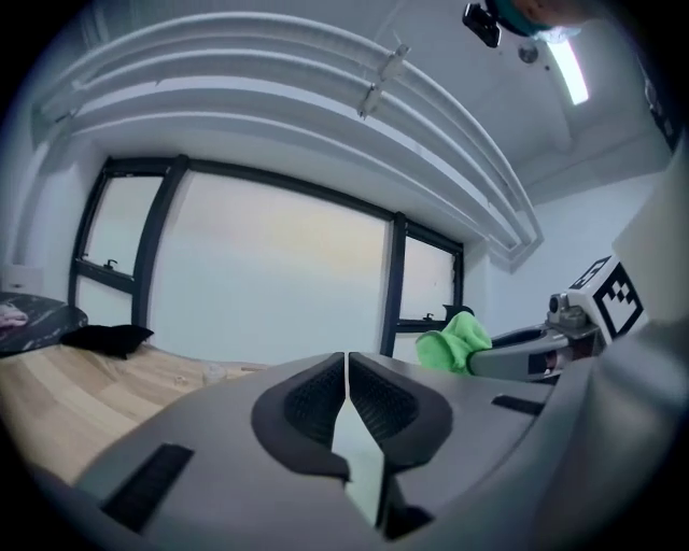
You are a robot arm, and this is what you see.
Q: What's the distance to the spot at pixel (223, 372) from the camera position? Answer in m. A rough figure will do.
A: roughly 0.33 m
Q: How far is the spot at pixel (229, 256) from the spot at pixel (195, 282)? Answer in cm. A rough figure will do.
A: roughly 26 cm
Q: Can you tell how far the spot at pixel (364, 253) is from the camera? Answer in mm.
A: roughly 1145 mm
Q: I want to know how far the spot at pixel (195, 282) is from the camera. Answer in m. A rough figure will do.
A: roughly 0.75 m
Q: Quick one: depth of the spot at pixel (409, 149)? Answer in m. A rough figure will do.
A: roughly 0.79 m
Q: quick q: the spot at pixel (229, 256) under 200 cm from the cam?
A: yep
